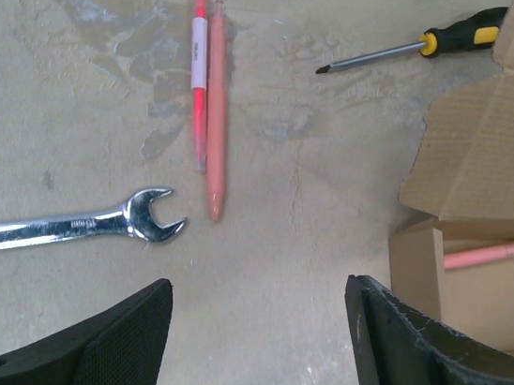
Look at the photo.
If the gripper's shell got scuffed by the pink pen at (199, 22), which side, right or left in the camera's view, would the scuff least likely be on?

right

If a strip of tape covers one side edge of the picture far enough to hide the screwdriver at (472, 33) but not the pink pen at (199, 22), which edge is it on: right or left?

right

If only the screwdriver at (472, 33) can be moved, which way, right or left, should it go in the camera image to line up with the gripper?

left

